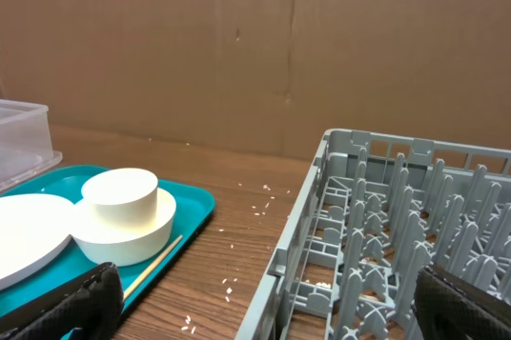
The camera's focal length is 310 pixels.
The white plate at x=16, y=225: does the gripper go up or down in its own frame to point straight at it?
down
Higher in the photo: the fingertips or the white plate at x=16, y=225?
the white plate at x=16, y=225
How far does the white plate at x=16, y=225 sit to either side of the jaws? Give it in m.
left 0.324 m
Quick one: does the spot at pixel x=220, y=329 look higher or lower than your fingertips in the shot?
lower
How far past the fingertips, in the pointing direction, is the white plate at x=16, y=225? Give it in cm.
roughly 25.3 cm
